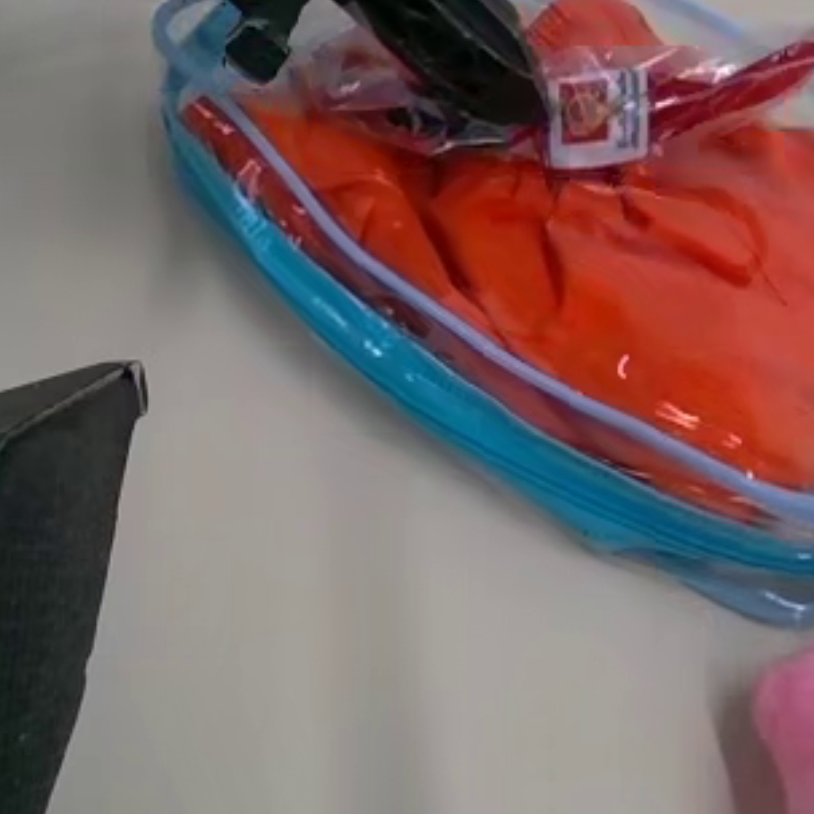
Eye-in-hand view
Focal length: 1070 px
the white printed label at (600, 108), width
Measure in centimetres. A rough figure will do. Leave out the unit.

3

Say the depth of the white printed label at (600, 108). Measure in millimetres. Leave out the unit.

287

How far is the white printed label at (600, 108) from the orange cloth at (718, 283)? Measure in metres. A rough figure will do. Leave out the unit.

0.06

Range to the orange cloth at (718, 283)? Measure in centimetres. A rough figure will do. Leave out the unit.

27

